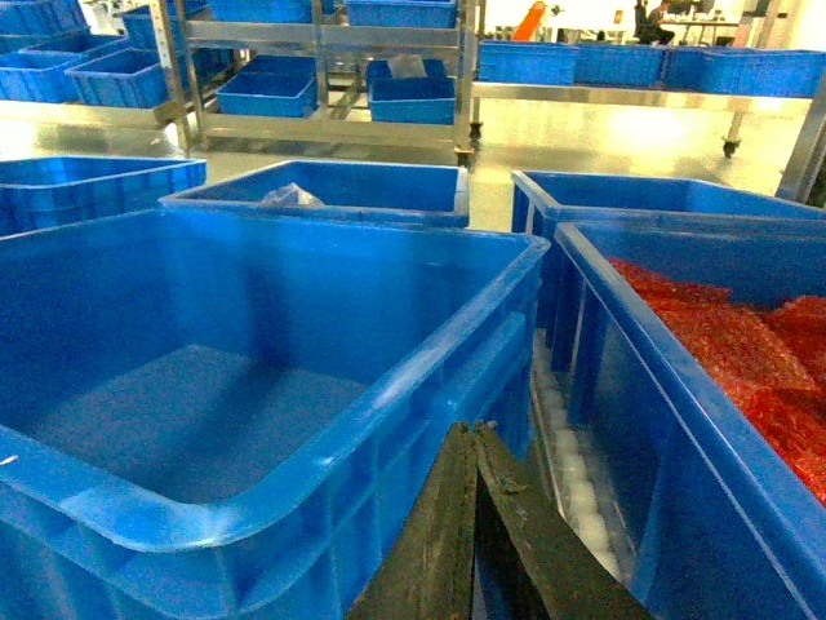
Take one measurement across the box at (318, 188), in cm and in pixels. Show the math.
Physical size ≈ 34.7 cm
Edge pixels: (221, 182), (467, 198)
Size in the image = √((467 − 221)² + (198 − 182)²) = 247 px
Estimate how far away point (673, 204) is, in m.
0.986
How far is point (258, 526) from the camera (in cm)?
12.4
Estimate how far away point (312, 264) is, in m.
0.478
